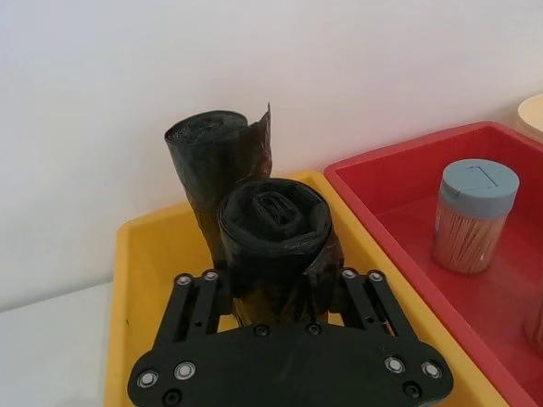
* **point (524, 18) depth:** 36 centimeters
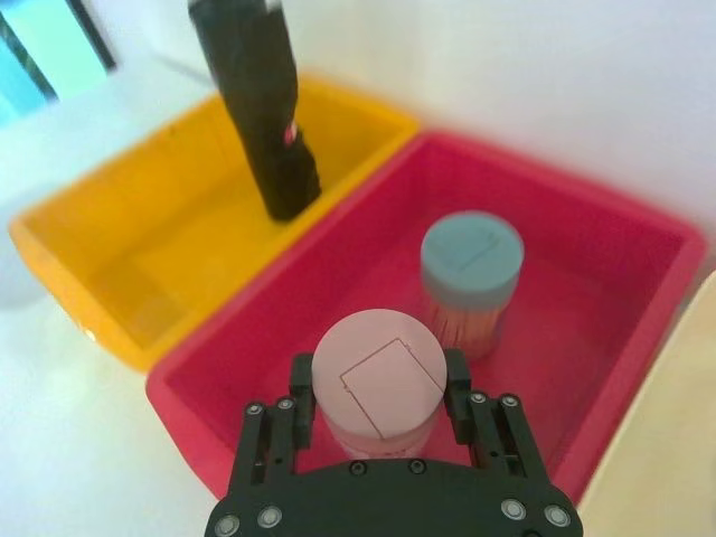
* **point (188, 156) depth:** 36 centimeters
